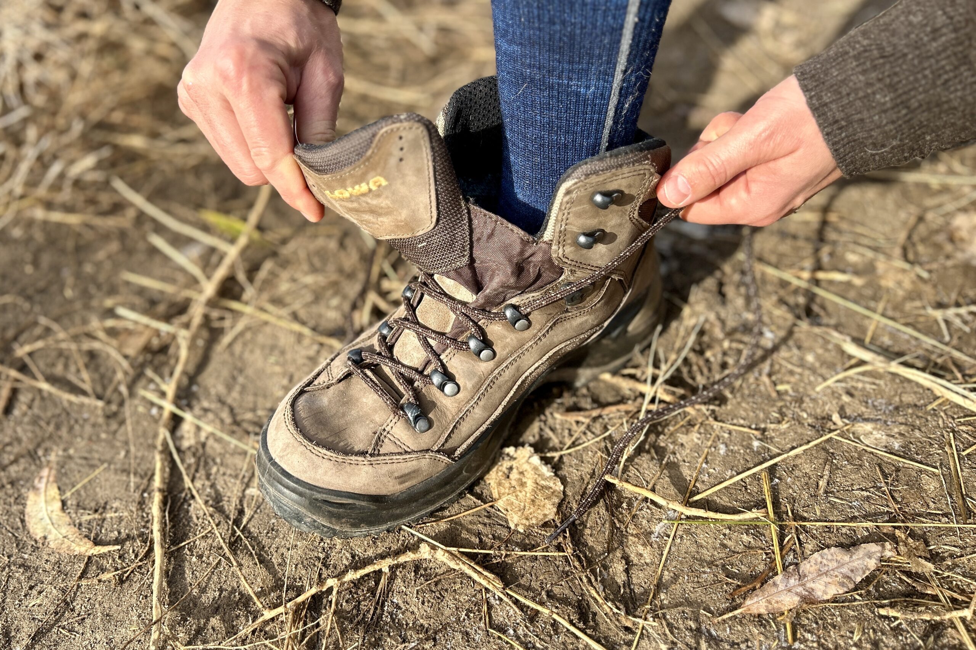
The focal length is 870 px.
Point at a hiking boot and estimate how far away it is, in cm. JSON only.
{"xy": [460, 312], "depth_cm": 50.7}
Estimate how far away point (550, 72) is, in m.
0.46
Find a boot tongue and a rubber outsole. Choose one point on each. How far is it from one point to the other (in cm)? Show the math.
Boot tongue: at (394, 189), depth: about 45.9 cm
Rubber outsole: at (446, 481), depth: about 51.7 cm
Offset across the image: about 16.7 cm
Depth offset = 51.7 - 45.9 = 5.8 cm
Distance = sqrt(offset across the image^2 + depth offset^2) = sqrt(16.7^2 + 5.8^2) = 17.7 cm
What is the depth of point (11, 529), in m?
0.54
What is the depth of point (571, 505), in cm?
52.8
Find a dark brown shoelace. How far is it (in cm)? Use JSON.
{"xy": [466, 343], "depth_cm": 51.1}
